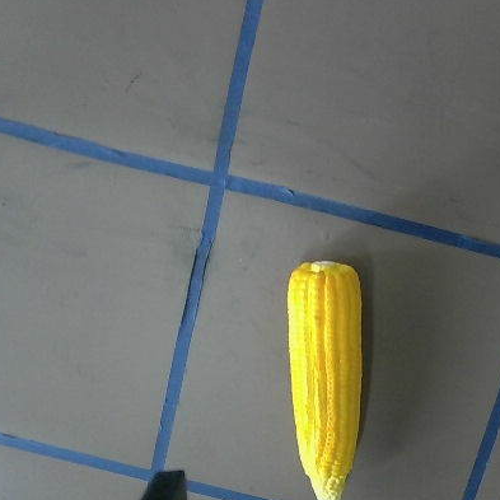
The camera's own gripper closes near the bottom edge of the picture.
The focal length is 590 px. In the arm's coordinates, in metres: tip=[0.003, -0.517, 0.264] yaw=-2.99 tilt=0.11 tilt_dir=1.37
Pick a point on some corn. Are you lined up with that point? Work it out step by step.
Corn: at (322, 288)
Going straight down, the gripper lands at: (348, 286)
Offset right in the picture ≈ -0.017 m
Offset up in the picture ≈ 0.001 m
Picture right, in the arm's axes = (cos(yaw), sin(yaw)) = (cos(-2.99), sin(-2.99)) = (-0.989, -0.151)
Picture up, in the arm's axes = (-sin(yaw), cos(yaw)) = (0.151, -0.989)
Move = offset right · picture right + offset up · picture up = -0.017 · (-0.989, -0.151) + 0.001 · (0.151, -0.989) = (0.017, 0.002) m
Target = tip + move = (0.003, -0.517) + (0.017, 0.002) = (0.020, -0.515) m
Distance to move = √(0.017² + 0.002²) = 0.017 m
Lined up (within 0.02 m)? 0.017 < 0.02, so yes
